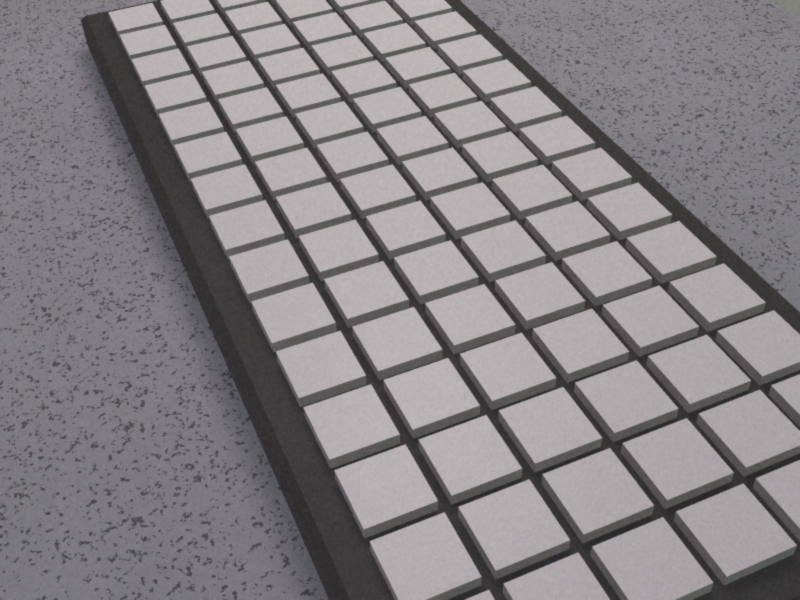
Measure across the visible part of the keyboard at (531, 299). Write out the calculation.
Real size ≈ 14.5 cm
Edges: (198, 299), (785, 299)
Size in pixels = 785 - 198 = 587 px
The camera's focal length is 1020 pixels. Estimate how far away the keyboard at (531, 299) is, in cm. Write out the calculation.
Depth = focal length · real size / size in pixels = 1020 · 14.5 / 587 = 25.2 cm
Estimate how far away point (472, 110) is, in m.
0.308
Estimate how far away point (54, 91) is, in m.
0.359
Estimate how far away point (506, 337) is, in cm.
24.0
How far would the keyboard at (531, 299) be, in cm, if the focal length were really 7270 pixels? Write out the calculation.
Depth = focal length · real size / size in pixels = 7270 · 14.5 / 587 = 179.6 cm
